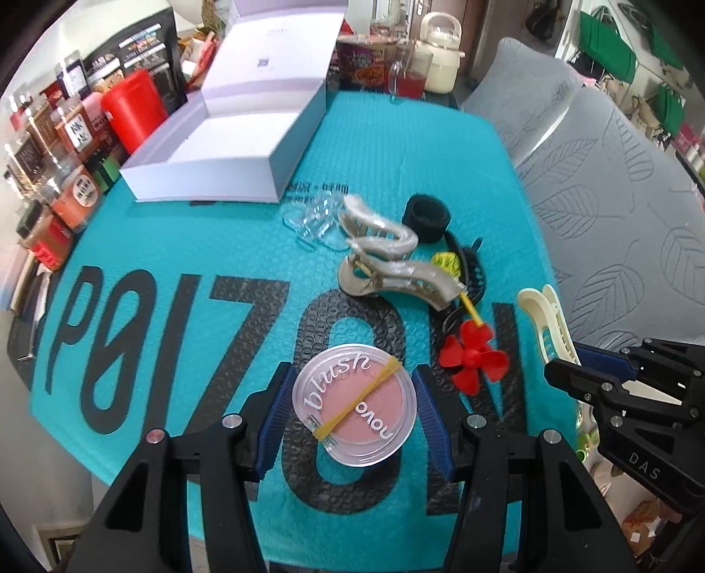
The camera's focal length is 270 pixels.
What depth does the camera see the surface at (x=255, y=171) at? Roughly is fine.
about 23 centimeters
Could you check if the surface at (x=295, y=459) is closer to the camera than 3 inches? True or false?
false
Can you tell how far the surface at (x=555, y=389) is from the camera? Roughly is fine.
about 18 centimeters
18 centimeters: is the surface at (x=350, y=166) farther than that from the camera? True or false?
true
